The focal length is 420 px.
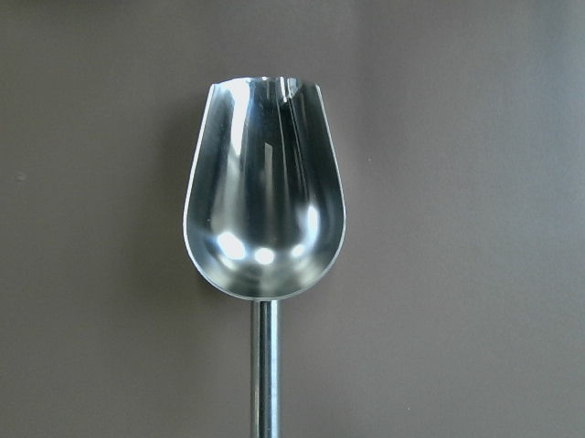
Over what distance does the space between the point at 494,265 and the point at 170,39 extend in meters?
0.268

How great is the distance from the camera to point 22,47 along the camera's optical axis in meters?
0.287

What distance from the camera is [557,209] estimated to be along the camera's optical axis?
28.6cm

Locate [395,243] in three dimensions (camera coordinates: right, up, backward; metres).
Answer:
(0.070, -0.018, -0.290)

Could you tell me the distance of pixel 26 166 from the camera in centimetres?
29.2

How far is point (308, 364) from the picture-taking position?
0.295 meters

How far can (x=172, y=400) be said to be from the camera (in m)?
0.299

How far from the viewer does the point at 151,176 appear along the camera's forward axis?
291mm

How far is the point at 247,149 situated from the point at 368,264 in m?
0.113

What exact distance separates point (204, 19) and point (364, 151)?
14.0 cm

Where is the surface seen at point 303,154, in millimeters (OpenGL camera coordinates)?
(6, 40, -269)

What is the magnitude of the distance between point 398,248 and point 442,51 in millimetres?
136

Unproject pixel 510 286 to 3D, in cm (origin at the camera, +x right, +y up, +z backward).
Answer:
(14.9, -4.8, -29.0)

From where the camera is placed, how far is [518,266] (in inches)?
11.37

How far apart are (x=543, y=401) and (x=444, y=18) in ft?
0.893

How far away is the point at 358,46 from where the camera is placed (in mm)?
283

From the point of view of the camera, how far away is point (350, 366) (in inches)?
11.61
